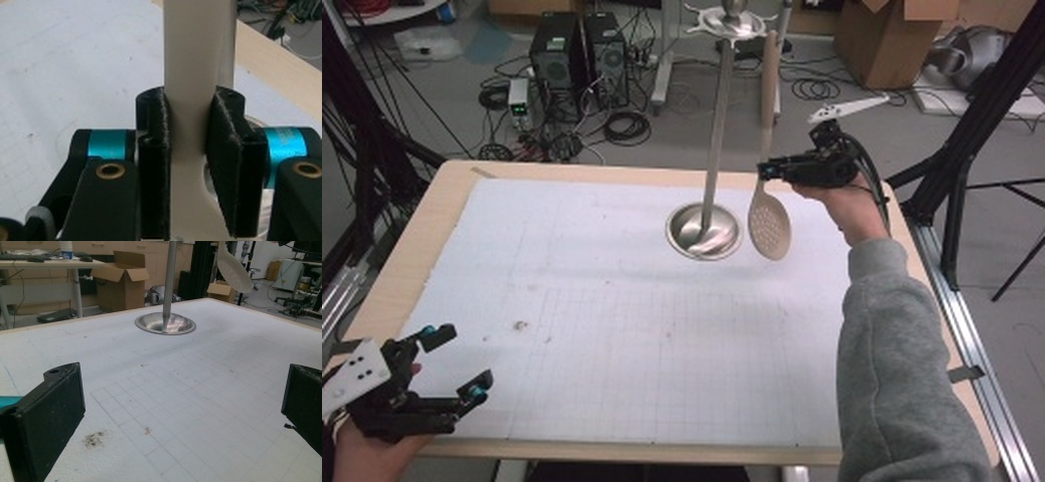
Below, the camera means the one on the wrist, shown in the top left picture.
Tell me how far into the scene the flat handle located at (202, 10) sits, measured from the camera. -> 8.4 cm
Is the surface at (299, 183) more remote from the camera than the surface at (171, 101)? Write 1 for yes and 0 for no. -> 0
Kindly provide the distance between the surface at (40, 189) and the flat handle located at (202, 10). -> 30.6 cm
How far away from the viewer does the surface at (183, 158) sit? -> 11.3 cm
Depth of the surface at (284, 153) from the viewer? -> 7.9 cm
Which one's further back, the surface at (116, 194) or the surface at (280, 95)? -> the surface at (280, 95)
